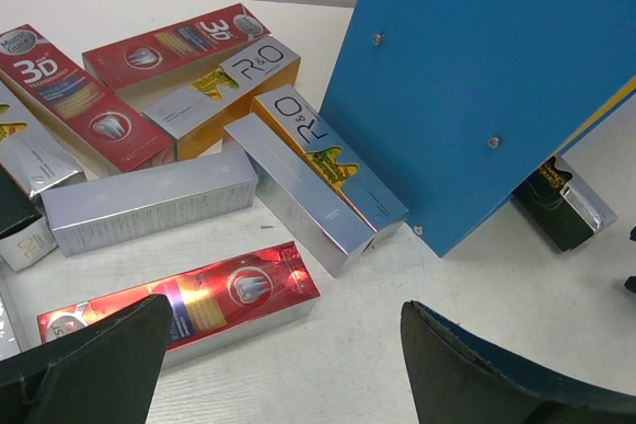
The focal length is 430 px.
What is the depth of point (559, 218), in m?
0.449
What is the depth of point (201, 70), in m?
0.441
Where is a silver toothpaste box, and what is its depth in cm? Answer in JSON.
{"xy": [299, 198], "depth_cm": 37.6}
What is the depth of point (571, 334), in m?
0.423
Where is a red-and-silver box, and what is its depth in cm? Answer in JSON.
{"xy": [143, 67], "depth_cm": 41.4}
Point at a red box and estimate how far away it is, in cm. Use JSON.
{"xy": [97, 127], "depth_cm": 37.0}
